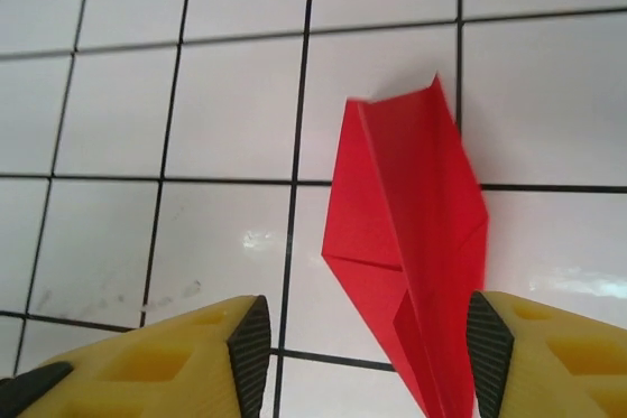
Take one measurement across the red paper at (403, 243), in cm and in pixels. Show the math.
True span: about 15.0 cm
Edge pixels: (395, 369), (414, 92)
Span in pixels = sqrt((414 - 395)^2 + (369 - 92)^2) = 278 px
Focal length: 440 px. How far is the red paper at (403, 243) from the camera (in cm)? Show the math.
Distance = focal length * true span / span in pixels = 440 * 15.0 / 278 = 23.7 cm
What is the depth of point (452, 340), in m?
0.222
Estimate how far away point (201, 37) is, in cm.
31.7
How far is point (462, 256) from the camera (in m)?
0.230
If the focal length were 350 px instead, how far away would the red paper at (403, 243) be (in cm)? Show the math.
Distance = focal length * true span / span in pixels = 350 * 15.0 / 278 = 18.9 cm
